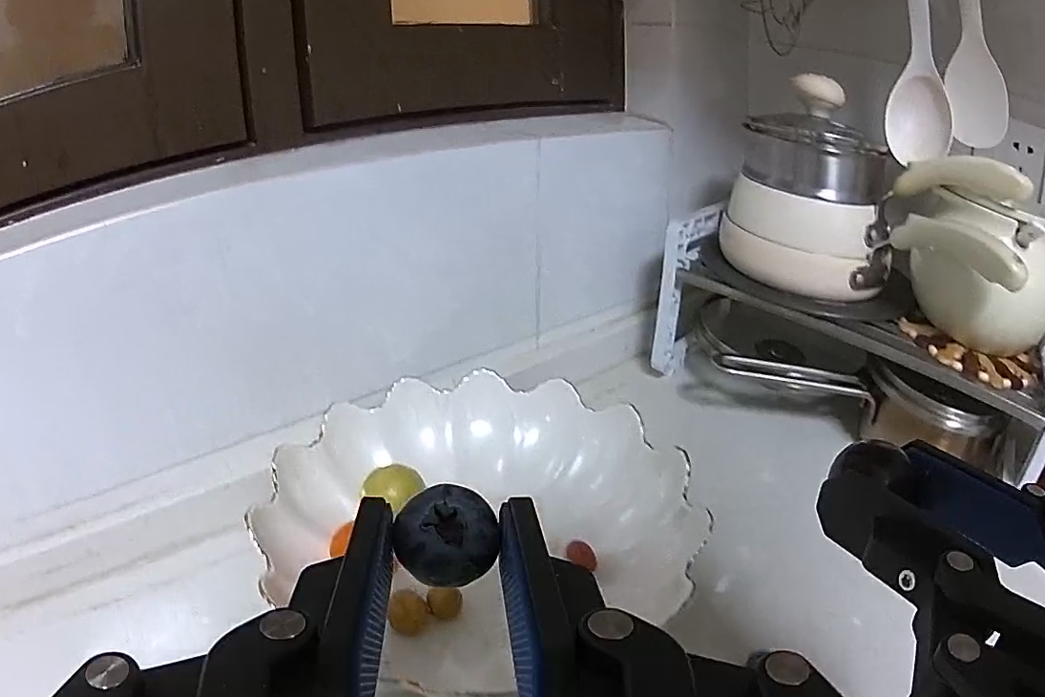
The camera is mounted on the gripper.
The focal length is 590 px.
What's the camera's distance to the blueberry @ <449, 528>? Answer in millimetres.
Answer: 116 mm
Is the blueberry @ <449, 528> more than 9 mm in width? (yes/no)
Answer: yes
